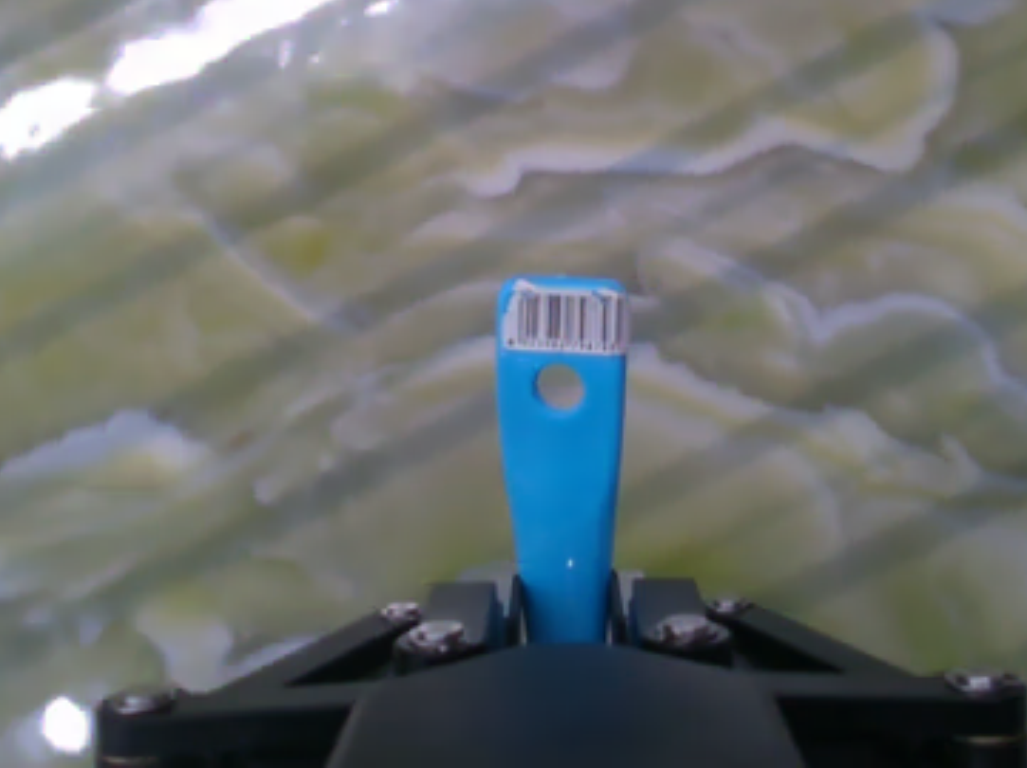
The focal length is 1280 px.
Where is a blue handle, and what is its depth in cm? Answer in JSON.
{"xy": [564, 314], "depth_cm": 16.0}
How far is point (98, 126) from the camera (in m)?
0.38
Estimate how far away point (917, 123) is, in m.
0.35
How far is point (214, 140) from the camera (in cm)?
37.1
